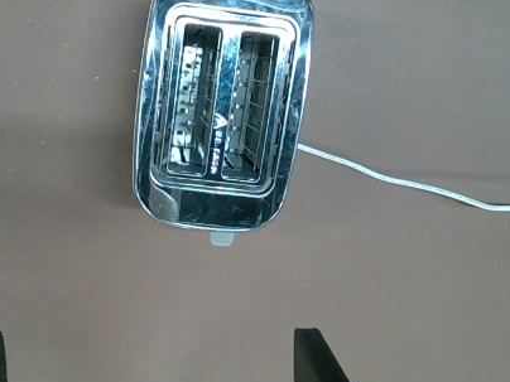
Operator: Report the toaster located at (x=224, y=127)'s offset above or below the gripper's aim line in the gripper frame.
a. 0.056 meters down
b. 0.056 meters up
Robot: b
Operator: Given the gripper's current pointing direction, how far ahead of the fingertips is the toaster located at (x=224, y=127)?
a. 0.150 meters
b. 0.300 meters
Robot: b
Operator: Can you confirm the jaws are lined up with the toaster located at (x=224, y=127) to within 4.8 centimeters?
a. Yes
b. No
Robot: b
